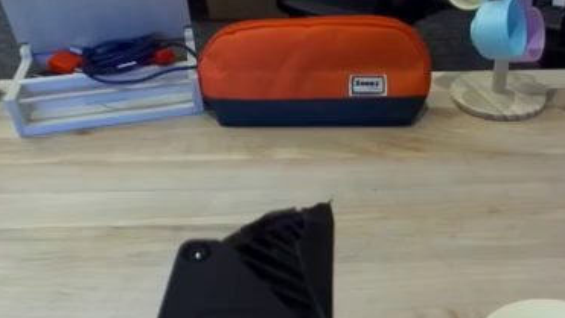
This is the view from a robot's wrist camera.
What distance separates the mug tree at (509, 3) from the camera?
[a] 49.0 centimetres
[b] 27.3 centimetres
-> [a] 49.0 centimetres
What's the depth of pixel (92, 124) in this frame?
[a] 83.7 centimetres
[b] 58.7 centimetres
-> [b] 58.7 centimetres
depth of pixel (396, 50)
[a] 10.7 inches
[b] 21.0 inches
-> [b] 21.0 inches
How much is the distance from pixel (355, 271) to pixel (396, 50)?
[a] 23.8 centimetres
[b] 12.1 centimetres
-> [a] 23.8 centimetres
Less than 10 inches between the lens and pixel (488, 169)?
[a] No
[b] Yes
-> [a] No
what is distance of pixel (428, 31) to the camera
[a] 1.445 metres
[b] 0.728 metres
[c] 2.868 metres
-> [c] 2.868 metres
